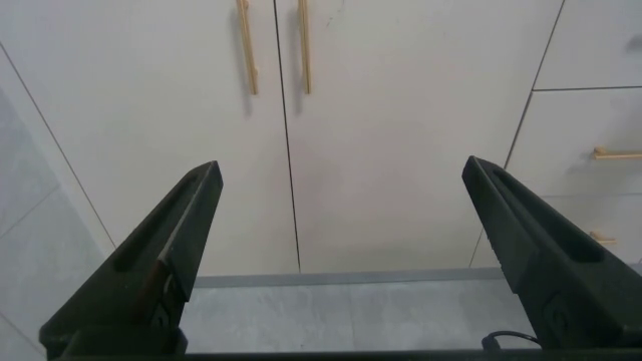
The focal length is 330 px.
Operator: Give an estimate of the distance between the surface at (363, 118) and the surface at (3, 205). Don't use digits.
Robot: Fifty-eight centimetres.
Operator: Assess if the surface at (164, 172) is at a larger distance from the camera than the surface at (52, 52).
Robot: Yes.
Operator: Please report the distance between the lens and the surface at (318, 151). Don't use digits.
Robot: Fifty-seven centimetres.
